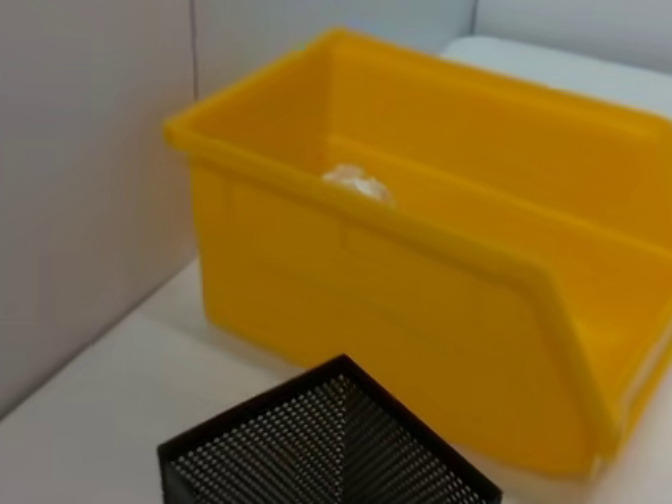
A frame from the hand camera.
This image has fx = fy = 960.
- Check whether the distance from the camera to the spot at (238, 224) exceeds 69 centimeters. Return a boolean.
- False
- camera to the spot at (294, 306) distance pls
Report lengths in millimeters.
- The spot at (294, 306) sits about 444 millimeters away.
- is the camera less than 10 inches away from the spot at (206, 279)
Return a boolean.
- False
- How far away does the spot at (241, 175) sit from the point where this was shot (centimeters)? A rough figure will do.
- Around 42 centimeters.
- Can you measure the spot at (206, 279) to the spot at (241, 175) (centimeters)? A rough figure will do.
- I'd say 8 centimeters.
